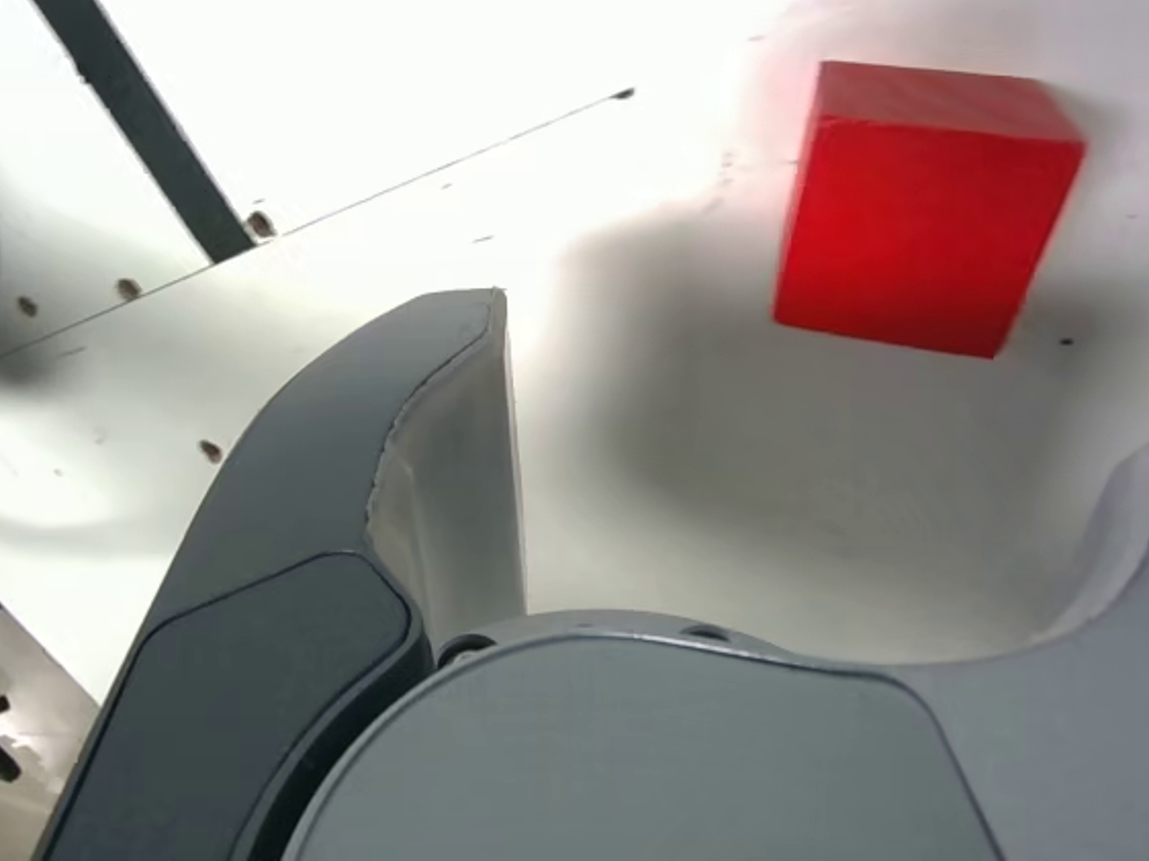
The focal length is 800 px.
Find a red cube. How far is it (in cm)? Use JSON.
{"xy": [937, 174], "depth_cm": 12.9}
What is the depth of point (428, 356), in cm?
10.1
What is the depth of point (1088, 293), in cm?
16.8
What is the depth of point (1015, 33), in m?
0.148
